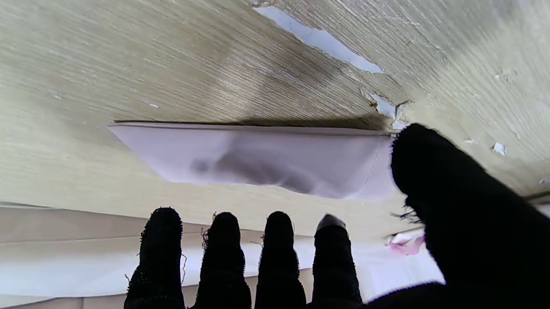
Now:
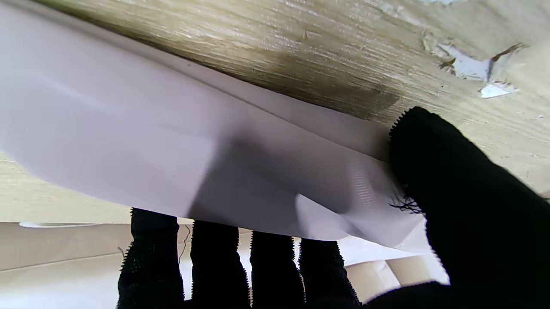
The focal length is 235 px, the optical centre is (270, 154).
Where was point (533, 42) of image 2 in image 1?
[416, 100]
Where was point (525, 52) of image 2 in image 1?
[412, 104]
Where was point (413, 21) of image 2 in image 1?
[355, 78]
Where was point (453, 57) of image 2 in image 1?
[376, 101]
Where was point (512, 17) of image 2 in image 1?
[404, 85]
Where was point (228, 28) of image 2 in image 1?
[258, 63]
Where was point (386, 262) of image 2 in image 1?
hidden
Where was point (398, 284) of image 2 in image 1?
hidden
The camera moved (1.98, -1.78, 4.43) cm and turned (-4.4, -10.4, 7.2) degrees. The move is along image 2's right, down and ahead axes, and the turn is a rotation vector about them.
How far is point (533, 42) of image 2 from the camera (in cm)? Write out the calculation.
Match in image 1: (416, 100)
Lens distortion: too large to triangulate
Estimated depth ~ 7.3 cm
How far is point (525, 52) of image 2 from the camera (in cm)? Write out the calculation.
Match in image 1: (412, 104)
Lens distortion: too large to triangulate
Estimated depth ~ 7.6 cm
